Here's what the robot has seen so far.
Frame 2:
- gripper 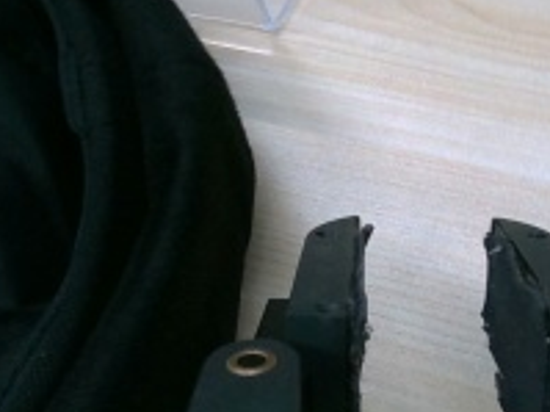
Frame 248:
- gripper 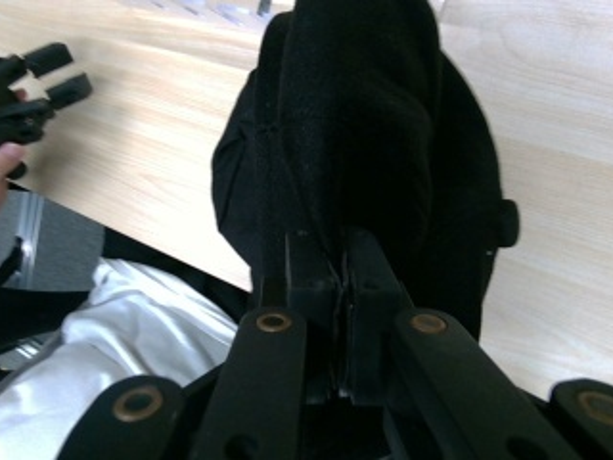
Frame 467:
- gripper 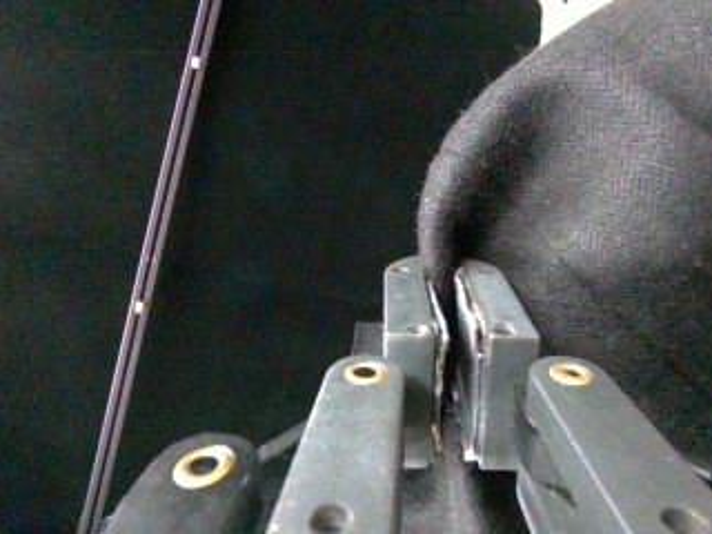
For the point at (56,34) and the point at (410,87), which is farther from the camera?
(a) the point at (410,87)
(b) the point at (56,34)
(a)

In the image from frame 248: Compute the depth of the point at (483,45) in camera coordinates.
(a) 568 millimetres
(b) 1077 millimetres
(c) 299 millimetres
(c)

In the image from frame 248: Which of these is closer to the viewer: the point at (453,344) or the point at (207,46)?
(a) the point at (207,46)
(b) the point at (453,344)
(b)

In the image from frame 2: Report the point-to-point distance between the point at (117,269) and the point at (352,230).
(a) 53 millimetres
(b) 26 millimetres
(a)

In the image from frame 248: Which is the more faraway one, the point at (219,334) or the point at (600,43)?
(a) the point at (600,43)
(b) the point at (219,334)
(b)

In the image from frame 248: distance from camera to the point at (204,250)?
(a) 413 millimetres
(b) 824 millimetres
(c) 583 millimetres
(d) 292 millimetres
(a)

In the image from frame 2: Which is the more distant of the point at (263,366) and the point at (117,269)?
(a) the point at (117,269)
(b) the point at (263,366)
(a)

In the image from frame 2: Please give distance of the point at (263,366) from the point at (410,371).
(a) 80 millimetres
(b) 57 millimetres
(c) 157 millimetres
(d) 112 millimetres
(a)

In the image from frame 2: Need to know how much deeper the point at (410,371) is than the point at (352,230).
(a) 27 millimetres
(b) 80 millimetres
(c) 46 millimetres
(c)

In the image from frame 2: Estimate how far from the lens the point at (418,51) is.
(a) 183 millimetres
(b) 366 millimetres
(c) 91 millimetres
(a)

